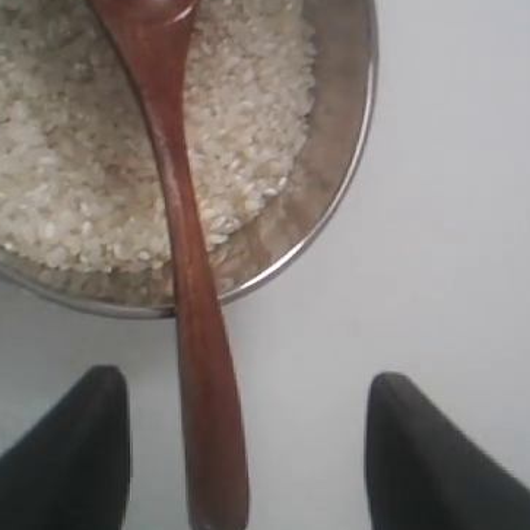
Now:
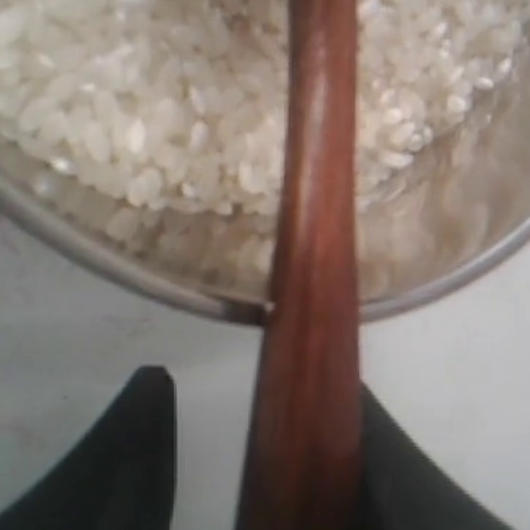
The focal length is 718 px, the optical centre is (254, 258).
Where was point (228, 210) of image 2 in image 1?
[109, 270]
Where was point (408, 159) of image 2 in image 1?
[225, 238]
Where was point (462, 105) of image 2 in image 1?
[256, 205]
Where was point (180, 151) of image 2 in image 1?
[76, 237]
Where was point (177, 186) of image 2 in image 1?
[76, 256]
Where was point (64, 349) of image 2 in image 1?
[29, 375]
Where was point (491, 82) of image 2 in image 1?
[275, 191]
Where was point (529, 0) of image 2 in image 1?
[294, 143]
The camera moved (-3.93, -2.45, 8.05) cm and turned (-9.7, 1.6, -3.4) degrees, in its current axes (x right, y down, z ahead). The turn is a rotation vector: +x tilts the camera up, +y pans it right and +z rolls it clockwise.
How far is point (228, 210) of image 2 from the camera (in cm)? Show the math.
In image 1: (109, 270)
Lens distortion: small
With the camera's turn undone = (109, 270) rotated by (9.7, -1.6, 3.4) degrees = (89, 138)
Parallax in x = 89 − 228 = -139 px
Pixels from centre = 89 − 254 = -165 px
Depth = (focal length × move right − pixels from centre × move ahead) / parallax = (718 × (-3.93) − (-165) × 8.05) / (-139) = (-2821.74 − (-1328.25)) / (-139) = -1493.49 / (-139) = 10.7 cm
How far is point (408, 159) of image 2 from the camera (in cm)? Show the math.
In image 1: (225, 238)
Lens distortion: small
With the camera's turn undone = (225, 238) rotated by (9.7, -1.6, 3.4) degrees = (209, 112)
Parallax in x = 209 − 408 = -199 px
Pixels from centre = 209 − 254 = -45 px
Depth = (focal length × move right − pixels from centre × move ahead) / parallax = (718 × (-3.93) − (-45) × 8.05) / (-199) = (-2821.74 − (-362.25)) / (-199) = -2459.49 / (-199) = 12.4 cm
